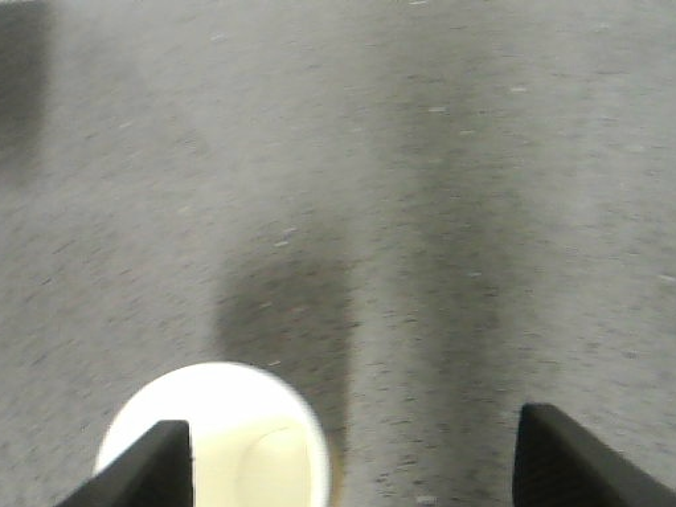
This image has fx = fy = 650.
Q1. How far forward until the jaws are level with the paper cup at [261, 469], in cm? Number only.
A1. 20.5

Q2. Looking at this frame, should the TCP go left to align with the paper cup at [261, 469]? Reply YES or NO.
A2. YES.

